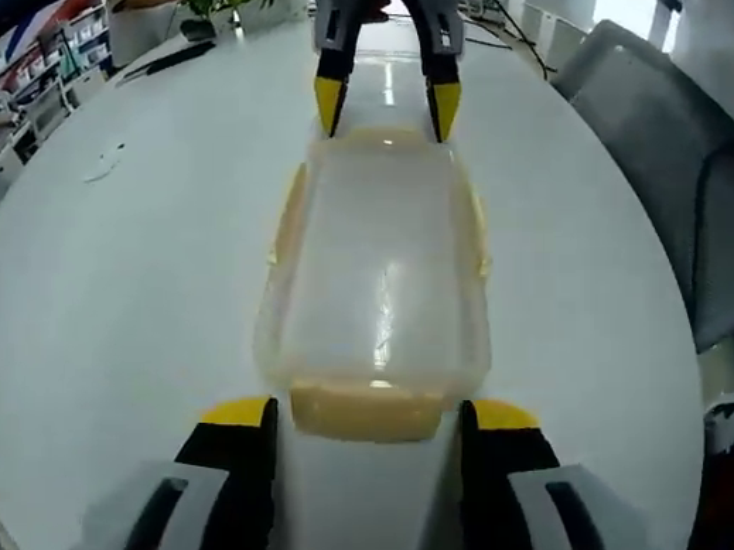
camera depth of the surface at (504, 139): 23 centimeters.
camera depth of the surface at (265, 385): 13 centimeters.
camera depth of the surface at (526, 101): 28 centimeters.
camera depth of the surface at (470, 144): 22 centimeters.
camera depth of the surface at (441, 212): 18 centimeters.
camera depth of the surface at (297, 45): 39 centimeters.
